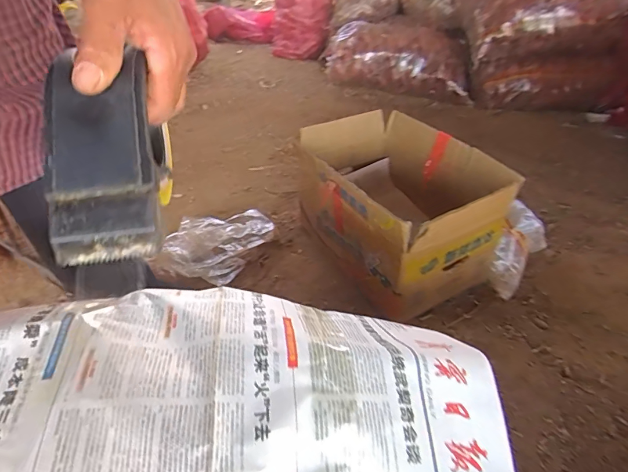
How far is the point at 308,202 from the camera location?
3.578ft

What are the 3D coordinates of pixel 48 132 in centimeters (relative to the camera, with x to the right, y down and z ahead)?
(-15.7, -6.1, 25.5)

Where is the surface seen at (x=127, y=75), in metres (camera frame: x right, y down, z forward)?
(-0.117, -0.101, 0.270)

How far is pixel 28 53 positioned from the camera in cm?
46.1

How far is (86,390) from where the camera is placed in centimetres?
34.8

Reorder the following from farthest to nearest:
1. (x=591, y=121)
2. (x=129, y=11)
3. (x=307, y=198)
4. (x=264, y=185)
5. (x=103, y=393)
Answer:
(x=591, y=121) > (x=264, y=185) > (x=307, y=198) > (x=103, y=393) > (x=129, y=11)

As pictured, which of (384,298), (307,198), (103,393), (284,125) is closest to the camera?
(103,393)

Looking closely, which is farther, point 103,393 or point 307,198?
point 307,198

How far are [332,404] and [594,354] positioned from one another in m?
0.78

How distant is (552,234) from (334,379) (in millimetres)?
1153

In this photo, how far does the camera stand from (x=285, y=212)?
123.7cm

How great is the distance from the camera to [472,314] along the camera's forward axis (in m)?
0.96

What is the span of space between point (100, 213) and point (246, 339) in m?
0.20

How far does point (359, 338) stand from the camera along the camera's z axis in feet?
1.48

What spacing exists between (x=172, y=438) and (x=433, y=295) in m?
0.70

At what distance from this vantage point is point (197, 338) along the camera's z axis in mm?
406

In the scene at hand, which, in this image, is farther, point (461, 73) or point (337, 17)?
point (337, 17)

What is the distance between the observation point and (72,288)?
69.8 centimetres

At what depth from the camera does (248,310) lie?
45.1 centimetres

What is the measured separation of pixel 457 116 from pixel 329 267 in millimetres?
1252

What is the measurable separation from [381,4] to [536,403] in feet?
6.31

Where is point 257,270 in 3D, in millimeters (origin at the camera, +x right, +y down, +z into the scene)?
(-133, 82, 1017)
